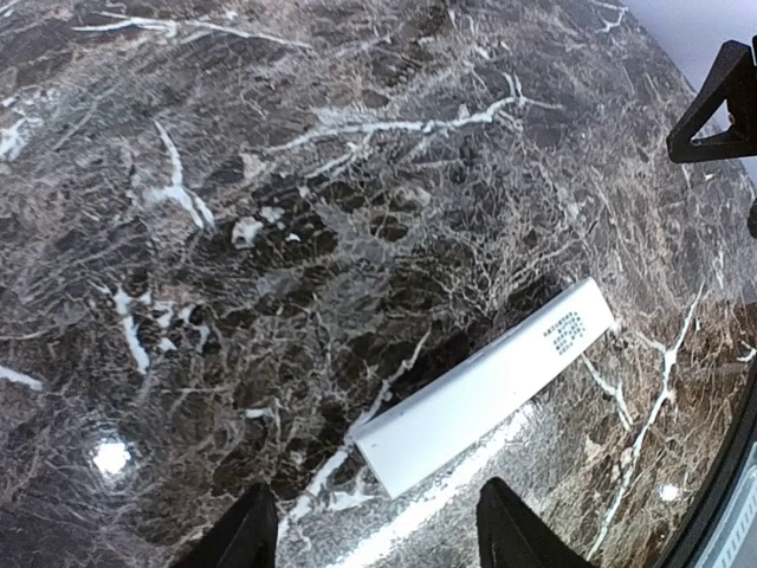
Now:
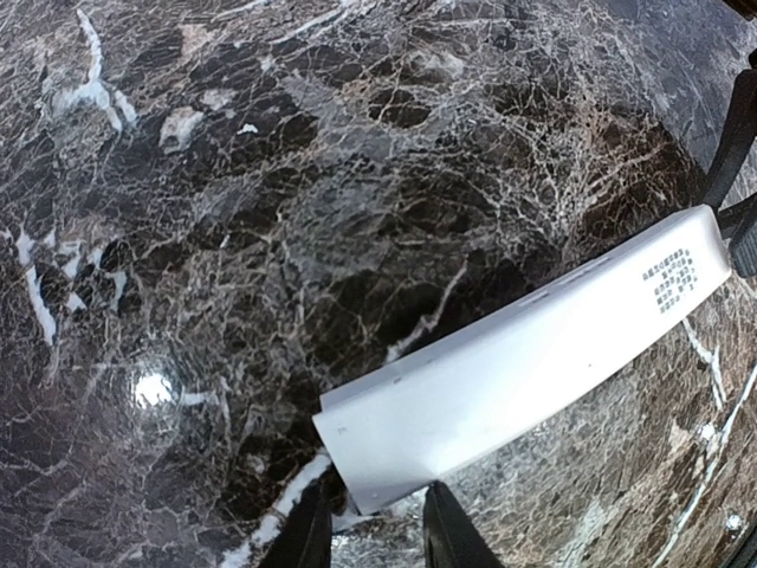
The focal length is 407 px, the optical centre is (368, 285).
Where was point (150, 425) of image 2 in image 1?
[221, 432]
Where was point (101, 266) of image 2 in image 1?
[189, 321]
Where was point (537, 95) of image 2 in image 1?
[478, 215]
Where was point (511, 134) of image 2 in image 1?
[460, 244]
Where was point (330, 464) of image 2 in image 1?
[347, 458]
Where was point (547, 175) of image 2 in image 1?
[483, 271]
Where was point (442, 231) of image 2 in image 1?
[415, 308]
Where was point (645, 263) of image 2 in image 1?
[545, 325]
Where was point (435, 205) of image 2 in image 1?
[411, 292]
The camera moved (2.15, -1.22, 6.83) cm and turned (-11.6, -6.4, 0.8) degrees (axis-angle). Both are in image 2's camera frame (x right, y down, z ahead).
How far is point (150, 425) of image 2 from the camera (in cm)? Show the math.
Match in image 1: (221, 432)
Lens distortion: too large to triangulate
Estimated depth ≈ 10.4 cm
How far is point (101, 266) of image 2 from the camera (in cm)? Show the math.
Match in image 1: (189, 321)
Lens distortion: too large to triangulate
Estimated depth ≈ 10.5 cm
